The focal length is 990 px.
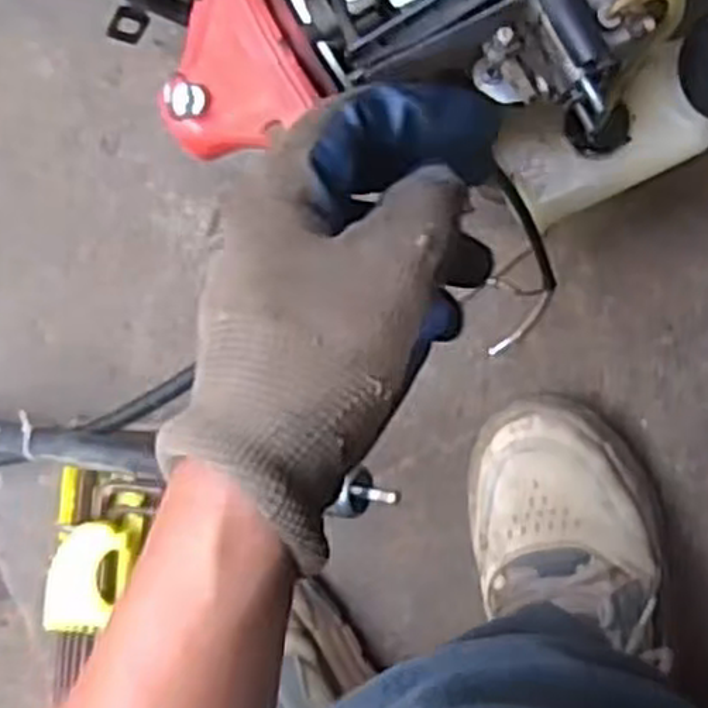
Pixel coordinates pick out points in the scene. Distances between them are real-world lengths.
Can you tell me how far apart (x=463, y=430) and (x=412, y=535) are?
7.3 cm

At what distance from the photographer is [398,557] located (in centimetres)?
62.6

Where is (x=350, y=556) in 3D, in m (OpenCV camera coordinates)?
(0.000, 0.128, 0.638)

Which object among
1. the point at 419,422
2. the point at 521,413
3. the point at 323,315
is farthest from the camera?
the point at 419,422

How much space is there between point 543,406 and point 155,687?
331 millimetres

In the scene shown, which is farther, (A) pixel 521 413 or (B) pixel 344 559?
(B) pixel 344 559

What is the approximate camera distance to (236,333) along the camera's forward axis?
279mm

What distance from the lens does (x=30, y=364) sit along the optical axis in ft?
2.18

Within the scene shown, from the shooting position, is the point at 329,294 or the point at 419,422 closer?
the point at 329,294

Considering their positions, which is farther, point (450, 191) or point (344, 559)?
point (344, 559)

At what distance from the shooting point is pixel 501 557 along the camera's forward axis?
21.27 inches

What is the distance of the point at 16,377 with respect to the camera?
66.7 centimetres

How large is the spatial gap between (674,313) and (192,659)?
39.7 cm

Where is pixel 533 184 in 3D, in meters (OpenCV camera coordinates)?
(0.082, -0.077, 0.438)

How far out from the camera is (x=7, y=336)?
0.67m

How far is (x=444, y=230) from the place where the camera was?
0.29 meters

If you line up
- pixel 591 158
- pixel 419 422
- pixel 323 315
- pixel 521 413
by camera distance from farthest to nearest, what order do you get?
1. pixel 419 422
2. pixel 521 413
3. pixel 591 158
4. pixel 323 315

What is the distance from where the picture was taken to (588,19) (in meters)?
0.31

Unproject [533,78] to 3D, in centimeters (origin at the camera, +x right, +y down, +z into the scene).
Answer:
(6.2, -9.5, 33.3)

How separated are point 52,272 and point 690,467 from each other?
0.42 m

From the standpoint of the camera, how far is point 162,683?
26.8 cm

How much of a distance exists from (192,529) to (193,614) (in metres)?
0.02

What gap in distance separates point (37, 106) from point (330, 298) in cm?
44.4
